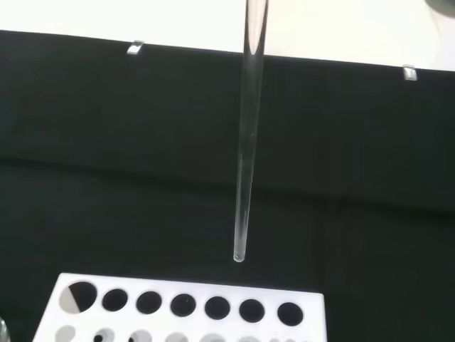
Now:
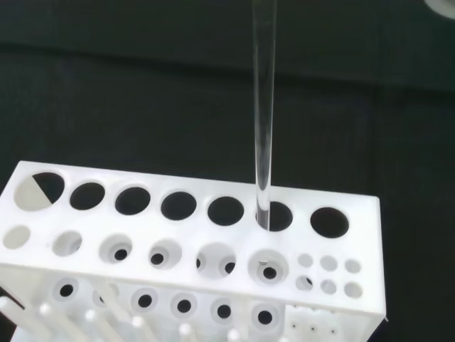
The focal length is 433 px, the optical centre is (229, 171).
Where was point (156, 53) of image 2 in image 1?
[149, 167]
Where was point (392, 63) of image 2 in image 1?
[333, 174]
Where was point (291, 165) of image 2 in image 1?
[260, 260]
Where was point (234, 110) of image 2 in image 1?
[214, 215]
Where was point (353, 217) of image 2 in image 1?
[306, 309]
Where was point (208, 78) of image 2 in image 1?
[192, 187]
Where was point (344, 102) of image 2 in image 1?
[299, 207]
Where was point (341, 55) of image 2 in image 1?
[295, 167]
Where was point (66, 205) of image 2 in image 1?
[100, 307]
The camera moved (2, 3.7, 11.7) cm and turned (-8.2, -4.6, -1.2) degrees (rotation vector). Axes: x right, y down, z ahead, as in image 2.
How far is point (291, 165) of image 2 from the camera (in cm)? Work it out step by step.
Same point in image 1: (260, 260)
Lens distortion: small
Corrected for the turn = (260, 260) rotated by (8.2, 4.6, 1.2) degrees = (293, 198)
Shift in y = 198 − 165 = 33 px
Pixels from centre = 198 − 171 = 27 px
Depth = (focal length × move down − pixels from centre × move ahead) ÷ shift = (433 × 3.7 − 27 × 11.7) ÷ 33 = (1602.1 − 315.9) ÷ 33 = 1286.2 ÷ 33 = 39.0 cm
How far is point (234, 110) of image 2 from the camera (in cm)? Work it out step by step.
Same point in image 1: (214, 215)
Lens distortion: small
Corrected for the turn = (214, 215) rotated by (8.2, 4.6, 1.2) degrees = (249, 153)
Shift in y = 153 − 110 = 43 px
Pixels from centre = 153 − 171 = -18 px
Depth = (focal length × move down − pixels from centre × move ahead) ÷ shift = (433 × 3.7 − (-18) × 11.7) ÷ 43 = (1602.1 − (-210.6)) ÷ 43 = 1812.7 ÷ 43 = 42.2 cm
